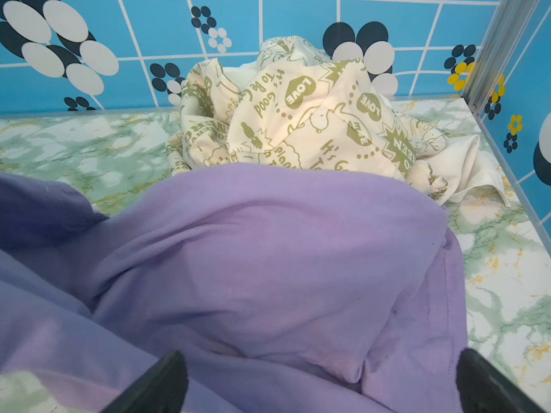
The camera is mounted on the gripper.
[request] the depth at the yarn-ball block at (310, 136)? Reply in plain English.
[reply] I can't spot any yarn-ball block.
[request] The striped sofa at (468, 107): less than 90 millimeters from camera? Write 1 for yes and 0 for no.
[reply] I don't see the striped sofa anywhere in the frame.
[request] between pixel (109, 297) and the cloth at (265, 265) which is further from camera
Reply in plain English.
[reply] My answer is pixel (109, 297).
